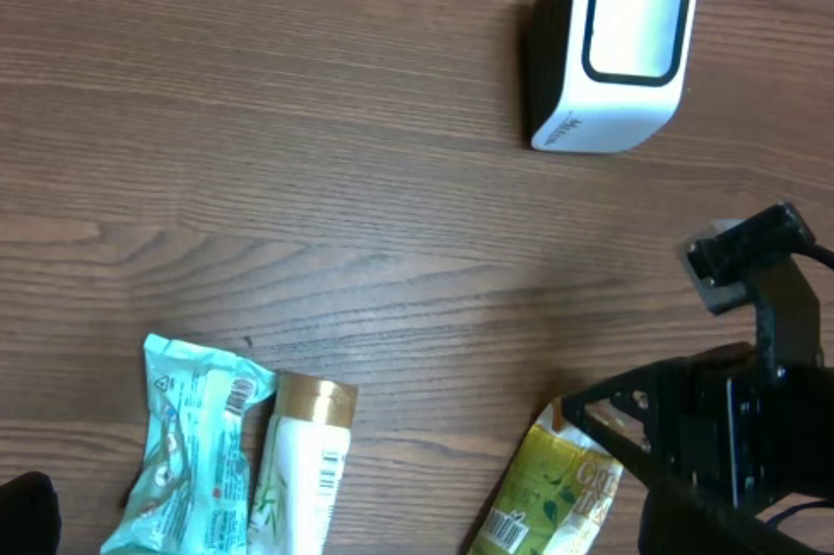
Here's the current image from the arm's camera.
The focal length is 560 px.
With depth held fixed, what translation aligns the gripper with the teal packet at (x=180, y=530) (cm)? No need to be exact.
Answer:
9 to the left / 17 down
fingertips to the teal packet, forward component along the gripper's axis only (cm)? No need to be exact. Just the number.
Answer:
15
